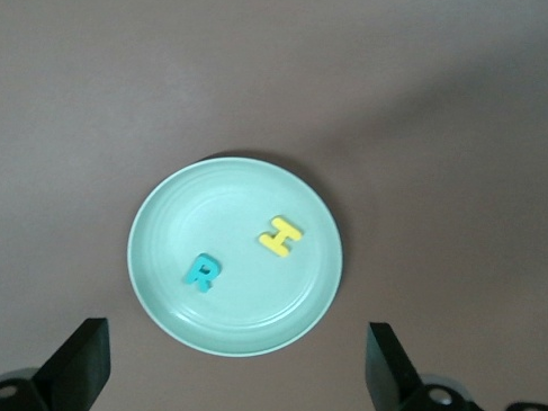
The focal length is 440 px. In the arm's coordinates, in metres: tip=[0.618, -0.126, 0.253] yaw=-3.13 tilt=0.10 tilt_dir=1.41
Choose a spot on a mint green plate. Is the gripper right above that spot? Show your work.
Mint green plate: at (212, 208)
Spot straight below the gripper: (260, 194)
Offset right in the picture ≈ -0.047 m
Offset up in the picture ≈ -0.014 m
Picture right, in the arm's axes = (cos(yaw), sin(yaw)) = (cos(-3.13), sin(-3.13)) = (-1.000, -0.012)
Picture up, in the arm's axes = (-sin(yaw), cos(yaw)) = (0.012, -1.000)
Move = offset right * picture right + offset up * picture up = -0.047 * (-1.000, -0.012) + (-0.014) * (0.012, -1.000) = (0.047, 0.015) m
Goal = tip + move = (0.618, -0.126) + (0.047, 0.015) = (0.665, -0.111) m
Distance to move = sqrt(0.047^2 + 0.015^2) = 0.049 m
Lined up (within 0.02 m)? 0.049 >= 0.02, so no
